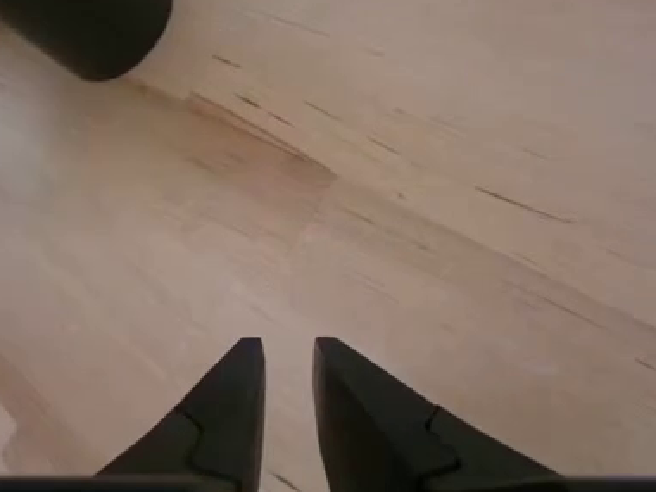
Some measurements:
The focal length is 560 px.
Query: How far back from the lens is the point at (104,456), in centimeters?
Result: 18 cm from the camera.
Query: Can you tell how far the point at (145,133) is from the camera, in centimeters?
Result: Its depth is about 21 cm.
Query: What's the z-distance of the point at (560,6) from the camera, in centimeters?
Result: The camera is 18 cm from the point at (560,6).
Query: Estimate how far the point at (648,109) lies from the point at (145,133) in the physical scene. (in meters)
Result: That's roughly 0.16 m.
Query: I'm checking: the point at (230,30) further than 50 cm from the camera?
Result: Nope.
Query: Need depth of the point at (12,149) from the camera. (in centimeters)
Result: I'd say 24 cm.
